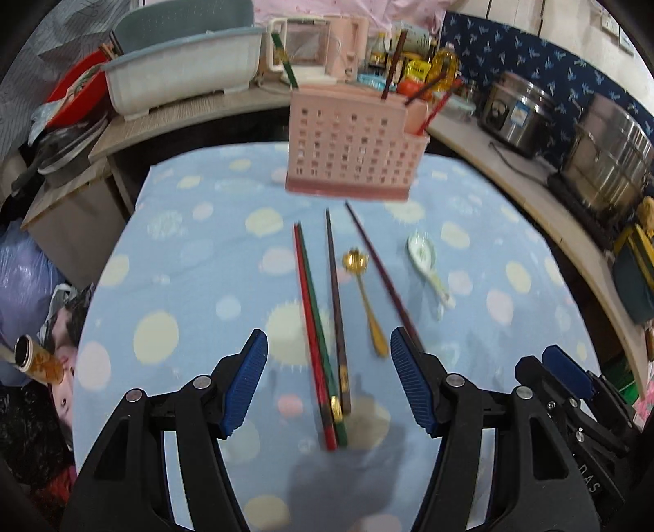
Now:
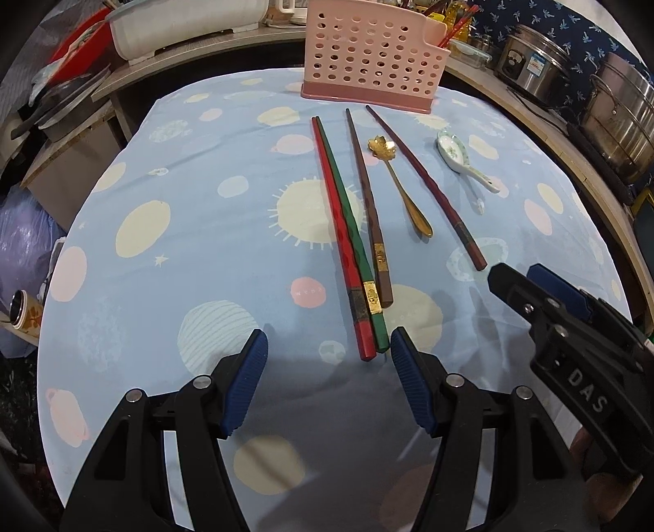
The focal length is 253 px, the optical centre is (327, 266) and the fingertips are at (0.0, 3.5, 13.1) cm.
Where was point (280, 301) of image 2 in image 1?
[270, 412]
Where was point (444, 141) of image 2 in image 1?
[414, 244]
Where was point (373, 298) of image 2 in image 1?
[337, 409]
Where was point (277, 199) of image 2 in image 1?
[265, 323]
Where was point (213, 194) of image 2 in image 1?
[211, 313]
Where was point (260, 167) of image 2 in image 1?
[249, 287]
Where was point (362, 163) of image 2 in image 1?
[335, 282]
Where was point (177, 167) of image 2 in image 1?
[178, 278]
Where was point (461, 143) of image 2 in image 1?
[431, 241]
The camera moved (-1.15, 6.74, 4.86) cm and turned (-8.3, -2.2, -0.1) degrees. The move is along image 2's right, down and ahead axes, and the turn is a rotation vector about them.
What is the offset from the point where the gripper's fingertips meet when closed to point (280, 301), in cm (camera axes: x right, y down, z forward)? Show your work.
Match in image 1: (270, 412)
Lens distortion: too large to triangulate
Depth by eye ≈ 13.6 cm
Right of the camera = (x - centre x) · depth / focal length = (280 - 327) · 13.6 / 253 = -2.5 cm
Down from the camera = (y - centre y) · depth / focal length = (301 - 266) · 13.6 / 253 = 1.9 cm
Offset = (right, down, depth) - fingertips = (-2.5, 1.9, 13.6) - (0.0, 3.5, 13.1) = (-2.5, -1.6, 0.5) cm
Between the fingers? maybe
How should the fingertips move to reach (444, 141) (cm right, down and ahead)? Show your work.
Match in image 1: (414, 244)
Lens distortion: too large to triangulate
Depth by eye ≈ 23.1 cm
Right of the camera ≈ 12.8 cm
Down from the camera ≈ -13.6 cm
Offset = (right, down, depth) - fingertips = (12.8, -13.6, 23.1) - (0.0, 3.5, 13.1) = (12.8, -17.1, 10.0) cm
Between the fingers? no
